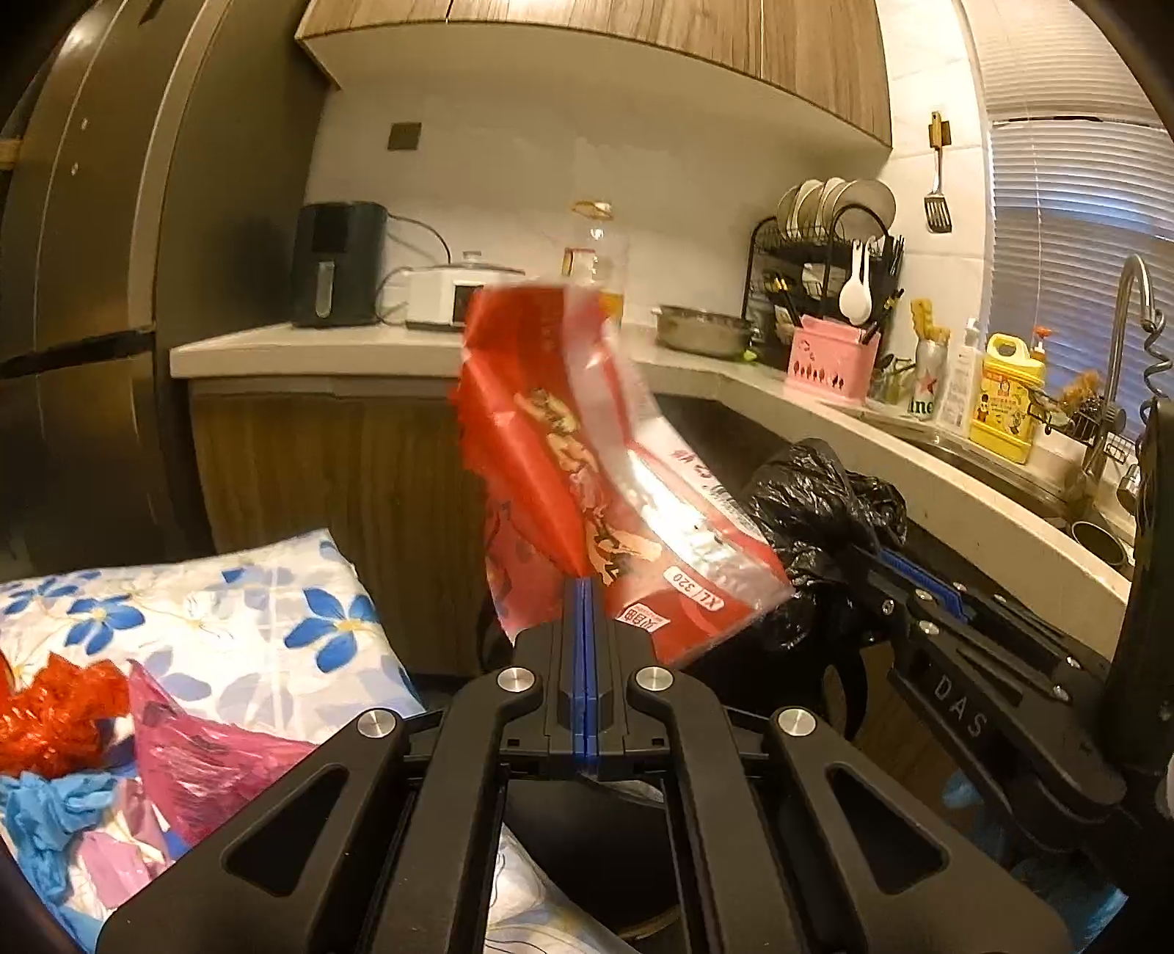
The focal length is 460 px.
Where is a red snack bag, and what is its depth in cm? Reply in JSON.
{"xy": [580, 470], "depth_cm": 14.9}
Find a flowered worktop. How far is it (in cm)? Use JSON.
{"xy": [243, 624], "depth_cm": 27.4}
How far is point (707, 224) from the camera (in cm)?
115.6
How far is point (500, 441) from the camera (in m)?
0.143
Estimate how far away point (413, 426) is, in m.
0.694
